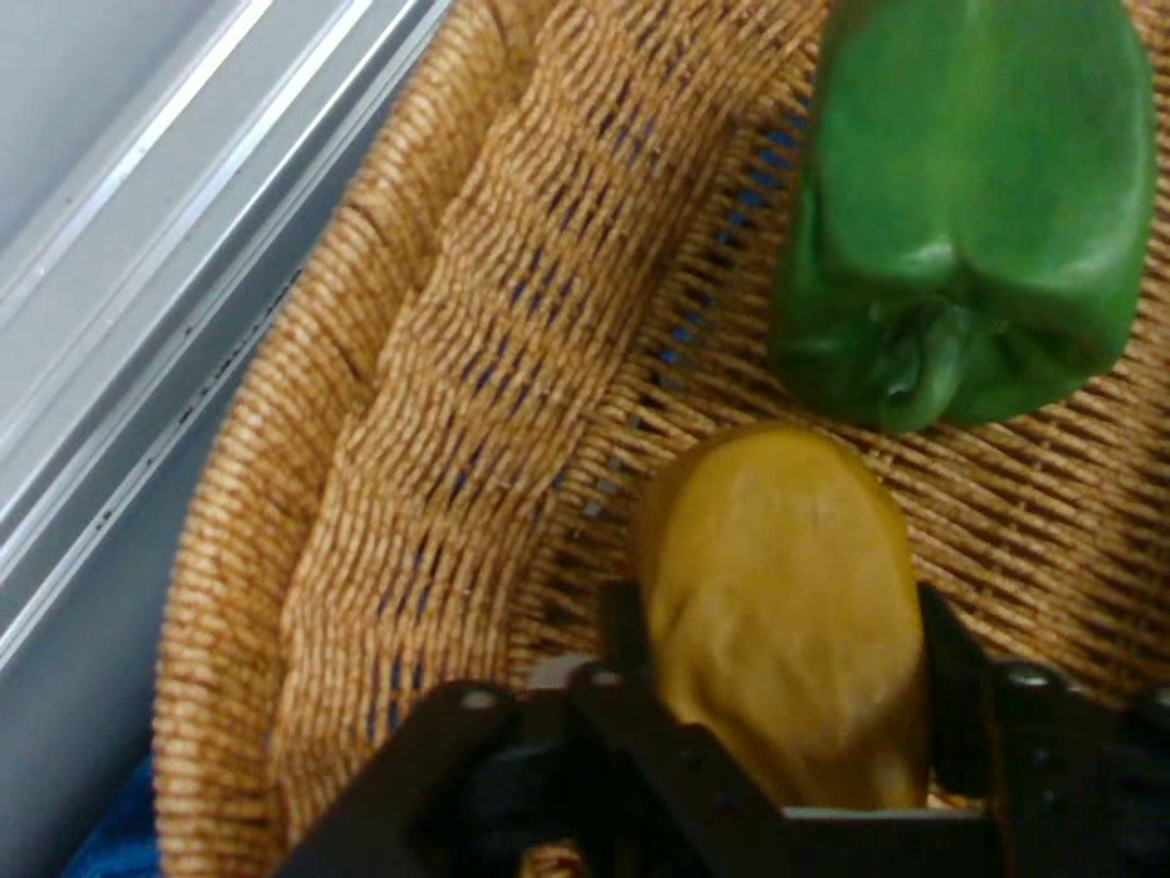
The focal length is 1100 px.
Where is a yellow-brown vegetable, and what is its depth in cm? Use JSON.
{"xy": [774, 553], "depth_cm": 16.2}
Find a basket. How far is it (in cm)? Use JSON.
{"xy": [525, 311], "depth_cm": 23.8}
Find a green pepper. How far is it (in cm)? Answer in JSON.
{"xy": [960, 275], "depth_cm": 18.7}
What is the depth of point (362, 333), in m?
0.195
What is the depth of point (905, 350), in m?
0.211
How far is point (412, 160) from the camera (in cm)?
19.4
